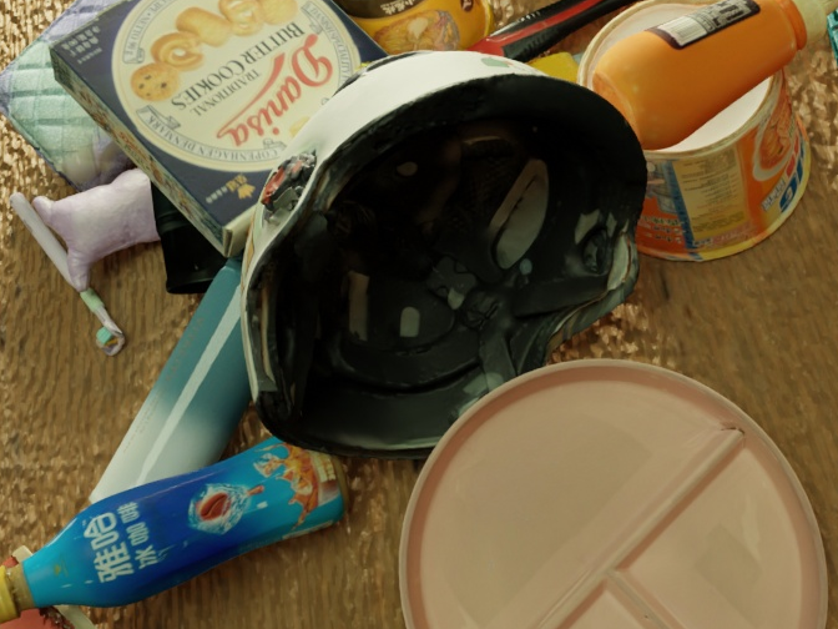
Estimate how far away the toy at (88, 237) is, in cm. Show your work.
Endpoints: (45, 224), (146, 175)
True span ~ 8.6 cm
Span in pixels = sqrt((146 - 45)**2 + (224 - 175)**2) = 112 px
Focal length ~ 1140 px
Distance from the camera = focal length * true span / span in pixels = 1140 * 8.6 / 112 = 87.5 cm
